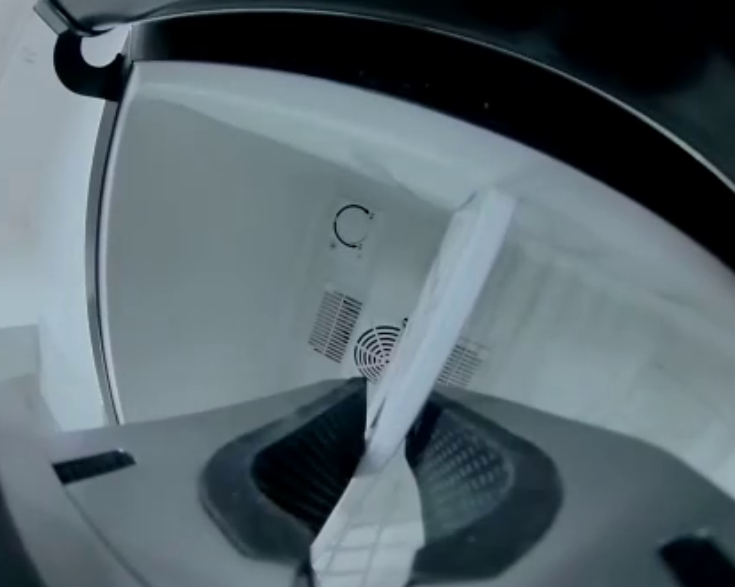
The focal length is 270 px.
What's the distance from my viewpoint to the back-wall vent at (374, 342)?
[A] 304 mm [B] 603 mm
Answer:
[A] 304 mm
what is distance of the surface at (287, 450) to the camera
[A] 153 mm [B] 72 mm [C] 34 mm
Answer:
[B] 72 mm
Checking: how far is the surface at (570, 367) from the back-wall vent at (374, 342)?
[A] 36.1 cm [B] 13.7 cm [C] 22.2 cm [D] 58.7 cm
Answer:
[C] 22.2 cm
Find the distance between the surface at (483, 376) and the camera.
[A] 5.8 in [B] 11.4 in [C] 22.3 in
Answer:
[B] 11.4 in
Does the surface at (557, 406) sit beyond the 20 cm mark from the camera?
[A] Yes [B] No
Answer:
[A] Yes
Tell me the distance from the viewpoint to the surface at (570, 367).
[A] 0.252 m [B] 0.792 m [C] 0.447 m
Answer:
[A] 0.252 m
